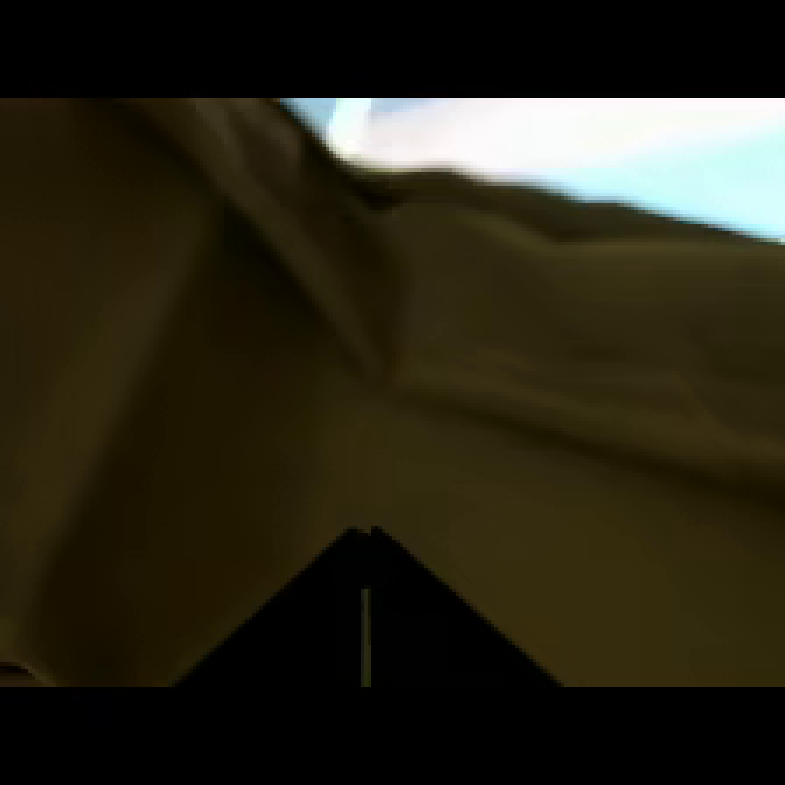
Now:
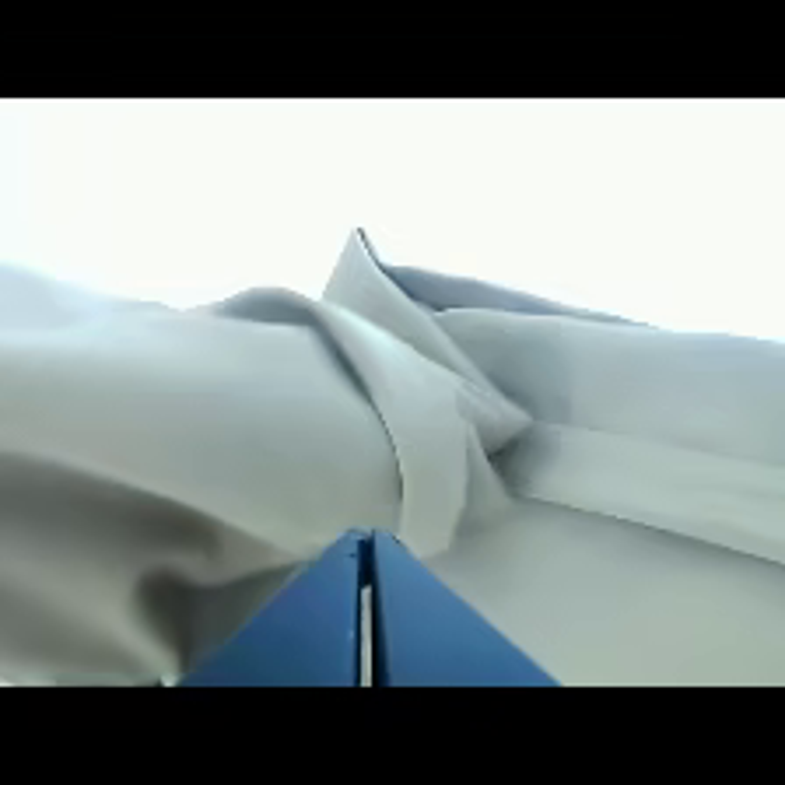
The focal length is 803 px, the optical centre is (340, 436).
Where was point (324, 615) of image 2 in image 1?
on the gripper
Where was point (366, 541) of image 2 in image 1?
on the gripper
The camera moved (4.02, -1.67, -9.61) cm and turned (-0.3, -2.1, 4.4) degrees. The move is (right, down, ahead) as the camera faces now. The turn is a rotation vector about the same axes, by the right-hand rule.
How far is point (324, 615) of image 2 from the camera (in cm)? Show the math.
Same point in image 1: it moves with the camera, so can't triangulate
Estimated depth ≈ 12.2 cm
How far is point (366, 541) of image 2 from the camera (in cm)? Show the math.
Same point in image 1: it moves with the camera, so can't triangulate
Estimated depth ≈ 15.6 cm
